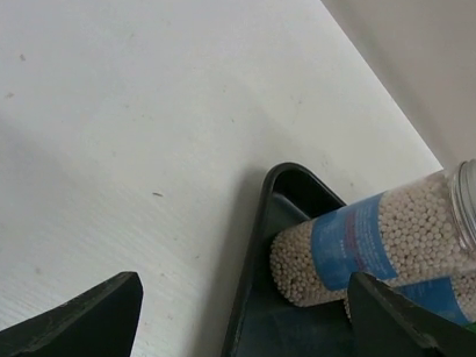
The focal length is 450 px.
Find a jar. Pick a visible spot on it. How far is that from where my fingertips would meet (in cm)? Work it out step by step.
Where the fingertips would meet: pixel (242, 282), depth ≈ 14.9 cm
Jar: pixel (447, 225), depth ≈ 23.3 cm
Forward = object depth − fingertip depth = 23.3 − 14.9 = 8.4 cm
Right of the fingertips ≈ 10.3 cm
Down from the fingertips ≈ -2.0 cm
Total distance = √(forward² + right² + down²) = √(8.4² + 10.3² + (-2.0)²) = 13.4 cm
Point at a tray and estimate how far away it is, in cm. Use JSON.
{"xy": [272, 333], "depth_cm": 30.3}
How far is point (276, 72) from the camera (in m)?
0.396
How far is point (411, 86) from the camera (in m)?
0.591
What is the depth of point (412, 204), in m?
0.249
